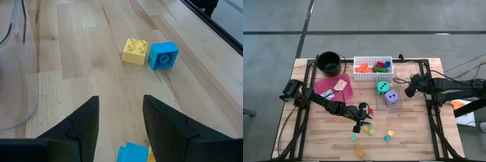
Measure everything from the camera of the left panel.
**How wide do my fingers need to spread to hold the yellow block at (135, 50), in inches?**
1.3 in

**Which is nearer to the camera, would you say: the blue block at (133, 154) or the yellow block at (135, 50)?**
the blue block

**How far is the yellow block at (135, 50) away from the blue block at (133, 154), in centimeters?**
14.4 cm

